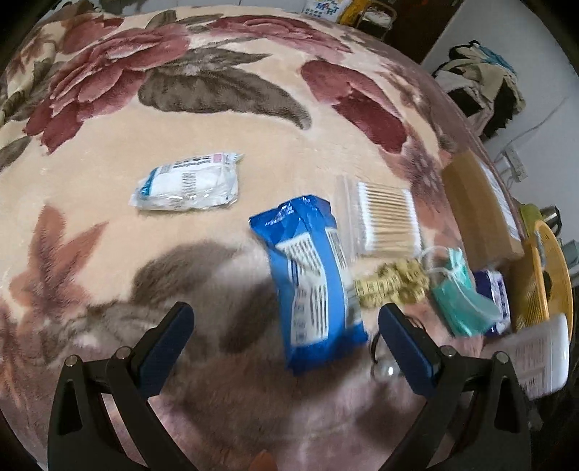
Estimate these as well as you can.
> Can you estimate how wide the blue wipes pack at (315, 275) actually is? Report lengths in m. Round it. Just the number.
0.05
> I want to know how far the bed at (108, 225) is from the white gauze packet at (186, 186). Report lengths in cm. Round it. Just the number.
9
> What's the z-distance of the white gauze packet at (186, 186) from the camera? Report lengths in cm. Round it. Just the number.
16
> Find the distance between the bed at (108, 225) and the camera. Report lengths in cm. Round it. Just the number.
15
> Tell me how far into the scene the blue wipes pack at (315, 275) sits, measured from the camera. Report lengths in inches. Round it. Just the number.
5
